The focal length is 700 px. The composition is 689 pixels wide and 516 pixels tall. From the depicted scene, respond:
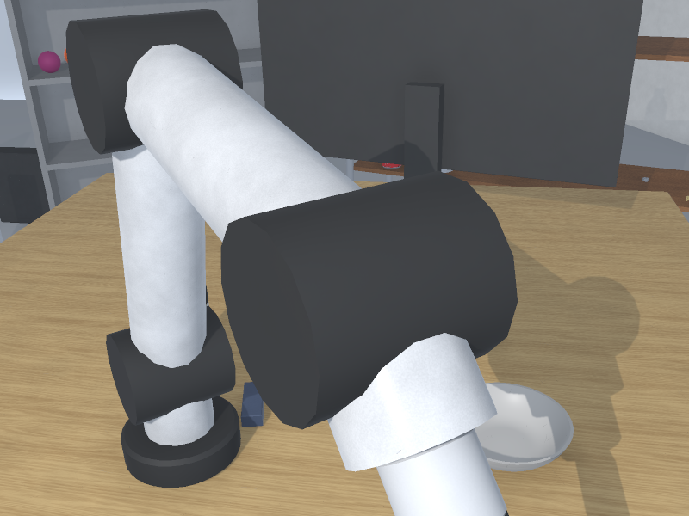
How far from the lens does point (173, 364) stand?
2.151 feet

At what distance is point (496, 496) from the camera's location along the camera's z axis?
0.292m

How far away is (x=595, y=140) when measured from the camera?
1022mm

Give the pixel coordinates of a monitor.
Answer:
(456, 82)

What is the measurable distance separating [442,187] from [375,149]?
34.35 inches

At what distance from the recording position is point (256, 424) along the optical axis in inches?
30.71

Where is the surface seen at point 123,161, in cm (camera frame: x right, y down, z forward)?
(-16.6, -7.3, 52.7)

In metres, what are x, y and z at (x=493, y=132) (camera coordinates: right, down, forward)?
(0.228, -0.193, 1.078)

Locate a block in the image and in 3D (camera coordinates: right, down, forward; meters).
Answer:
[251, 407], at (-0.104, 0.168, 0.788)

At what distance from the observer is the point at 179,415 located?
2.265 feet

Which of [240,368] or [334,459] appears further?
[240,368]

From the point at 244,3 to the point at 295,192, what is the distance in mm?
2346

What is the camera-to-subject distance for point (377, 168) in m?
1.802

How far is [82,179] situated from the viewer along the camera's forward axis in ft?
8.314

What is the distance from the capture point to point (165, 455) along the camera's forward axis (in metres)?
0.691

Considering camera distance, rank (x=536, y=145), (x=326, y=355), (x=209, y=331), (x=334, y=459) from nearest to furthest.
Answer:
(x=326, y=355) → (x=209, y=331) → (x=334, y=459) → (x=536, y=145)

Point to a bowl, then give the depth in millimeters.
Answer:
(524, 428), 761 millimeters

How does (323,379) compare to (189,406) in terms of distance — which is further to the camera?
(189,406)

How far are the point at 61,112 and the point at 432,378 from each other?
7.980 ft

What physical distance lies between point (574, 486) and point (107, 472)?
47.1 cm
